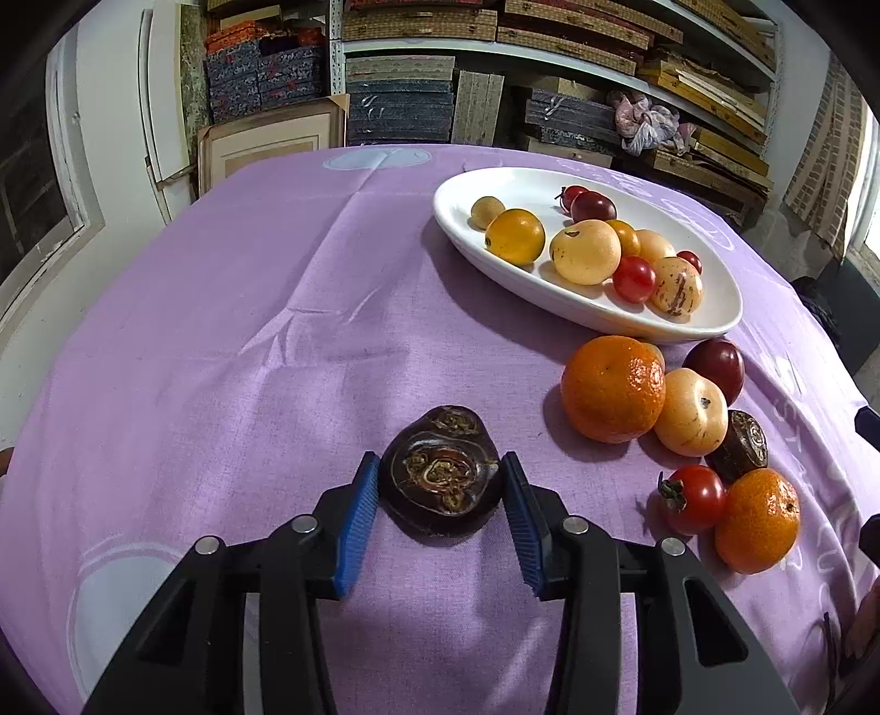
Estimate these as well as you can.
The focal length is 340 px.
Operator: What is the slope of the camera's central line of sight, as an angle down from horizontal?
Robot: approximately 47 deg
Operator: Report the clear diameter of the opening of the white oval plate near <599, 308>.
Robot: approximately 24.8 centimeters
